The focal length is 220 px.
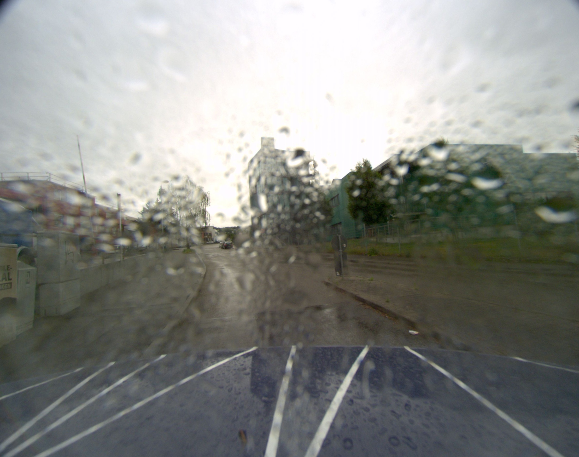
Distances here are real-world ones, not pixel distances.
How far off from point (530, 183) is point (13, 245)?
1090 inches

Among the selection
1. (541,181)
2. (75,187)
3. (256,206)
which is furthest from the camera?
(256,206)

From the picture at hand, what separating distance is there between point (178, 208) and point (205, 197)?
7506mm

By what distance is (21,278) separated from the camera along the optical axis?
138 inches

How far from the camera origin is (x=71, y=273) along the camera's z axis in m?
4.64

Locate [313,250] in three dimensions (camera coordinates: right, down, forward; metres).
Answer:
(2.49, 2.26, 22.32)

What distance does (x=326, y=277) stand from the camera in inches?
337

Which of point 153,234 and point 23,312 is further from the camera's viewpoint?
point 153,234

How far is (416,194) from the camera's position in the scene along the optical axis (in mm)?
22272

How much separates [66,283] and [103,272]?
2.86 metres

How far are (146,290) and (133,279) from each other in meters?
2.99

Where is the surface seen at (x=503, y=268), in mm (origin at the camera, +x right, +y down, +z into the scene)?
(8654, 1606, 8538)

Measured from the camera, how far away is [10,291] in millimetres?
3256

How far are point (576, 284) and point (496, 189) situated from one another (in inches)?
534

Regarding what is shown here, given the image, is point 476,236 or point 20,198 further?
point 20,198

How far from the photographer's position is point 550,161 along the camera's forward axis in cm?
1760

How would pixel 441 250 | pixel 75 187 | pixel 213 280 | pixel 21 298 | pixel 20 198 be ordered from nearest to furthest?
pixel 21 298, pixel 213 280, pixel 441 250, pixel 20 198, pixel 75 187

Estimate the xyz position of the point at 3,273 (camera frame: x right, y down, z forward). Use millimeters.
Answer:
(-4000, 637, 3139)

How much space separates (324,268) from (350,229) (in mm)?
17420

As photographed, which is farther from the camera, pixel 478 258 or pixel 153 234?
pixel 153 234

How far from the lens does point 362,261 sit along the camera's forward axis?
41.1ft

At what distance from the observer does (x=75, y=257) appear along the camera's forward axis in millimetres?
4850

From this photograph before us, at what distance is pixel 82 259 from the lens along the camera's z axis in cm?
1930
